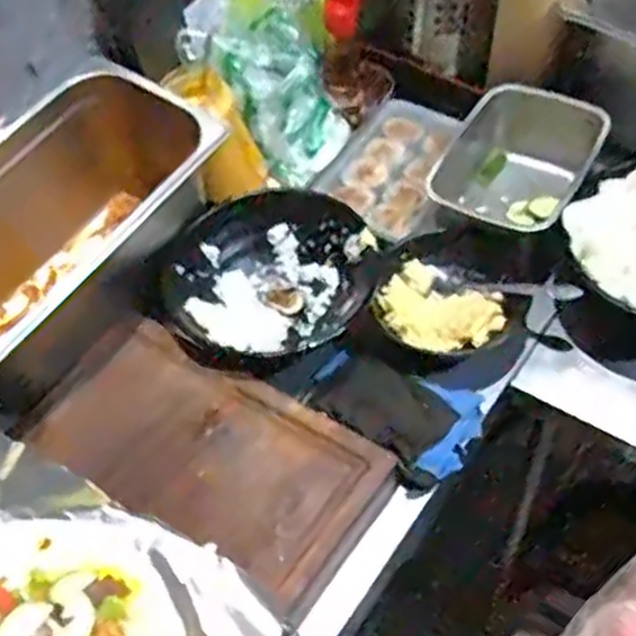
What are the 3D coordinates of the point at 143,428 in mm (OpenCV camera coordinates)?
(-148, 94, 679)

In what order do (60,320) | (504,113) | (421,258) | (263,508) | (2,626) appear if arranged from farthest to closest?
(504,113)
(421,258)
(60,320)
(263,508)
(2,626)

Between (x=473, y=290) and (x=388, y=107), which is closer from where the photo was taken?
(x=473, y=290)

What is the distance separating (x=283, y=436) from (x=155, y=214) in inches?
10.07

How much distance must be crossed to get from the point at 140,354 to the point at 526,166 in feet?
1.478

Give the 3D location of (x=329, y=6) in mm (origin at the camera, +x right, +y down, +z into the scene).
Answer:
(12, -315, 883)

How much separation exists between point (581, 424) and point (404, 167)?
343mm

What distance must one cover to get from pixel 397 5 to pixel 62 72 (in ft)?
1.138

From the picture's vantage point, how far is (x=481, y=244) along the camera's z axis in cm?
76.1

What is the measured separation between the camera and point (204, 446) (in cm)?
66.1

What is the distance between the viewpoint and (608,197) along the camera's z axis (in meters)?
0.741

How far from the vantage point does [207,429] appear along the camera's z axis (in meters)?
0.669

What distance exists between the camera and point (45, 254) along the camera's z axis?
0.855 metres

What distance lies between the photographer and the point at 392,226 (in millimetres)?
810

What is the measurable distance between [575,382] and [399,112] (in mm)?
375

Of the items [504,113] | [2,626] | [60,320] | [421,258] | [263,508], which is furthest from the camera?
[504,113]

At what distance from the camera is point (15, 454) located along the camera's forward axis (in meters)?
0.644

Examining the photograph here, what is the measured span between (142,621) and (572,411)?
1.336 ft

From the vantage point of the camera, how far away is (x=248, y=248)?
31.83 inches

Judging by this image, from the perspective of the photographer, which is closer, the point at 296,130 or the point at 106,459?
the point at 106,459

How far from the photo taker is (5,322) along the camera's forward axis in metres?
0.820

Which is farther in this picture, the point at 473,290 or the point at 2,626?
the point at 473,290

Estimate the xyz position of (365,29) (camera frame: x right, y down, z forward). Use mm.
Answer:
(50, -297, 898)
